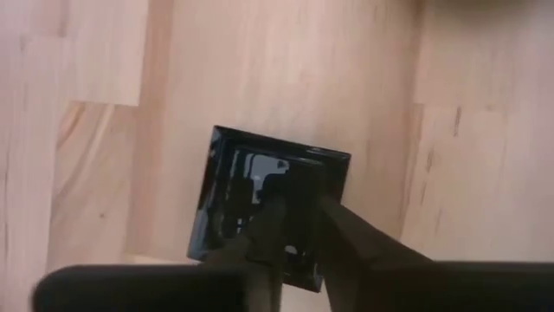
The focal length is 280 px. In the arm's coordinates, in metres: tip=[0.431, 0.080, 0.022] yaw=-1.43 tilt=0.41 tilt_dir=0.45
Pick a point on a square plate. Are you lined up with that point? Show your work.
Square plate: at (260, 165)
Where the gripper would land: (302, 200)
Gap right in the picture ≈ -0.020 m
Gap up in the picture ≈ 0.016 m
Picture right, in the arm's axes = (cos(yaw), sin(yaw)) = (cos(-1.43), sin(-1.43)) = (0.140, -0.990)
Picture up, in the arm's axes = (-sin(yaw), cos(yaw)) = (0.990, 0.140)
Move = gap right · picture right + gap up · picture up = -0.020 · (0.140, -0.990) + 0.016 · (0.990, 0.140) = (0.013, 0.022) m
Goal = tip + move = (0.431, 0.080) + (0.013, 0.022) = (0.444, 0.102) m
Distance to move = √(0.013² + 0.022²) = 0.026 m
Lined up (within 0.02 m)? 0.026 ≥ 0.02, so no
